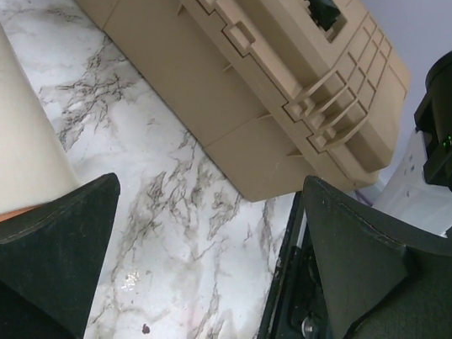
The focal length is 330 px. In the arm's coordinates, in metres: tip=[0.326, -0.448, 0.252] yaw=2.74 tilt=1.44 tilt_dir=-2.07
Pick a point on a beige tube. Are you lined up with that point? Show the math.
Beige tube: pixel (12, 166)
Spot straight below the gripper: (73, 261)
Error right in the picture: about -0.076 m
Error up in the picture: about -0.018 m (measured in the arm's xy plane; from this camera angle, the point appears above the landing spot)
Picture right, in the arm's axes = (cos(yaw), sin(yaw)) = (cos(2.74), sin(2.74)) = (-0.920, 0.391)
Picture up, in the arm's axes = (-sin(yaw), cos(yaw)) = (-0.391, -0.920)
Move = error right * picture right + error up * picture up = -0.076 * (-0.920, 0.391) + (-0.018) * (-0.391, -0.920) = (0.077, -0.013) m
Goal = tip + move = (0.326, -0.448) + (0.077, -0.013) = (0.403, -0.461) m
Length of the move = sqrt(0.077^2 + (-0.013)^2) = 0.078 m
Lined up (within 0.02 m)? 0.078 >= 0.02, so no
